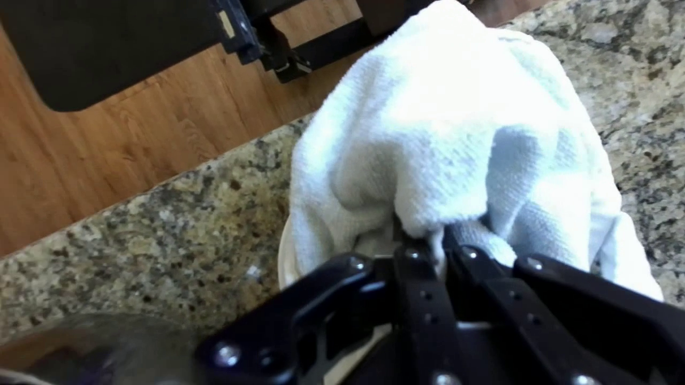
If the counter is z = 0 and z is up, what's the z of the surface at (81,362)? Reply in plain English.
Relative to the counter, the height of the surface at (81,362) is 10.1 cm.
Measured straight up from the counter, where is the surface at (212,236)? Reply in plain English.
The surface at (212,236) is 0.0 cm above the counter.
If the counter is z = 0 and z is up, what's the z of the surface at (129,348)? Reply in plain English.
Relative to the counter, the height of the surface at (129,348) is 7.5 cm.
